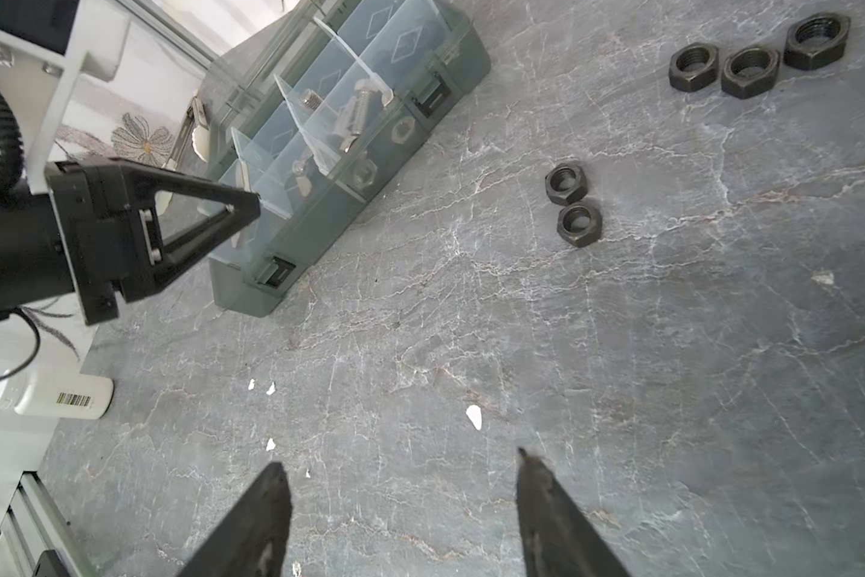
To get the black nut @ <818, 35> over to the smoky-grey organizer box @ <375, 56>, would it have to go right or left in the image? Answer: Left
Looking at this image, if the gripper moves 16 cm forward, will the fingertips travel beyond the smoky-grey organizer box @ <375, 56>? (Y/N) Answer: N
If the robot picked up the black nut and carried it to the smoky-grey organizer box @ <375, 56>, would that object end up farther from the camera or closer to it than where it started? Answer: Farther
